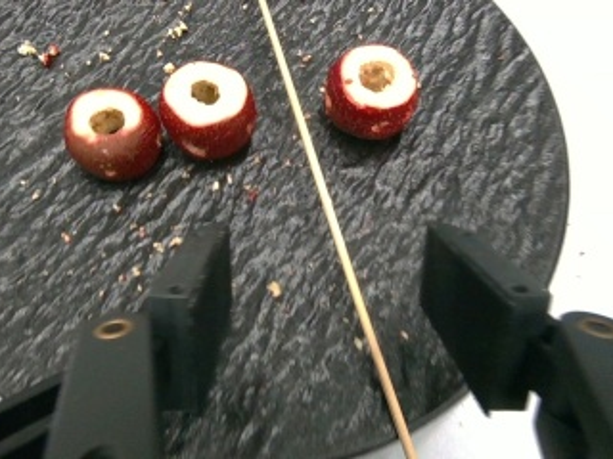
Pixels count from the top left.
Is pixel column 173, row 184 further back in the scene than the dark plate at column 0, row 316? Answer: Yes
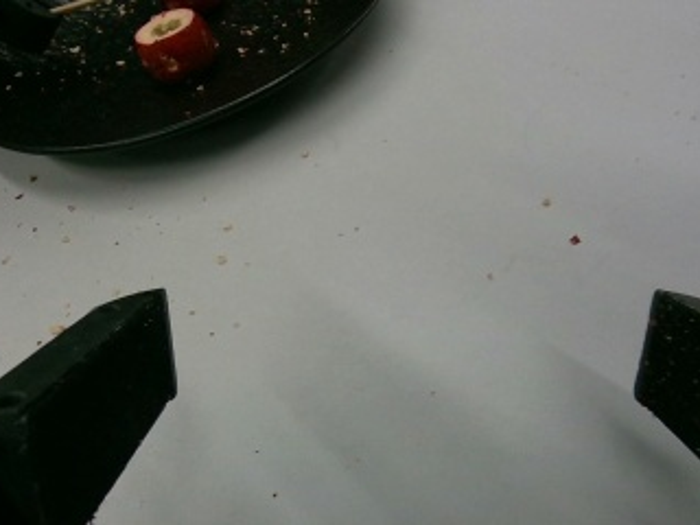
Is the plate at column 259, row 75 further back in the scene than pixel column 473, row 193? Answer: Yes
